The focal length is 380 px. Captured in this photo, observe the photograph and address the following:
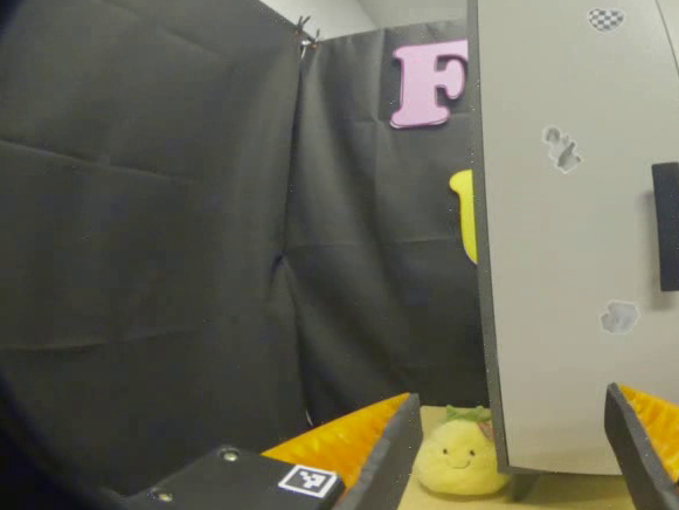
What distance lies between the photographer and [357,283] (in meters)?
1.09

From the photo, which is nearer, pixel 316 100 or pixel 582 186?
pixel 582 186

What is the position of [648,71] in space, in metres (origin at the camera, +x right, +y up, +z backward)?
(0.357, 0.260, -0.287)

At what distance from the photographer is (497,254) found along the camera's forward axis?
1.457ft

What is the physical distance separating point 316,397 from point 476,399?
509mm

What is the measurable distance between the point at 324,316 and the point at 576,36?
1.02m

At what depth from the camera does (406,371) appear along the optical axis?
106.0 cm

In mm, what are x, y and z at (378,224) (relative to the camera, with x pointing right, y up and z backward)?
(111, 100, -1073)

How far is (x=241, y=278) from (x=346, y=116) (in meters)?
0.64

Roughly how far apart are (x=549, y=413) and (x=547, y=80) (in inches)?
20.50

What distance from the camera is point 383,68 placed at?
1.09 meters

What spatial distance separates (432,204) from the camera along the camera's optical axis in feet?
3.31

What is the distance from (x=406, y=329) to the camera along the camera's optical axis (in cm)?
104.9

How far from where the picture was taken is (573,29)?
0.34 m

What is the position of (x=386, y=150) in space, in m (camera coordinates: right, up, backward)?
(0.128, 0.350, -1.071)

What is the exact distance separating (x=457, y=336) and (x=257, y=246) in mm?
629

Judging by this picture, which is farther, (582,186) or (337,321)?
(337,321)

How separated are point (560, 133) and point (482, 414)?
25.90 inches

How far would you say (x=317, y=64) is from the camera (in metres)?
1.18

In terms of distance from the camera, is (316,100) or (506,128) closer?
(506,128)

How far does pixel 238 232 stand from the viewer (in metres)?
1.02
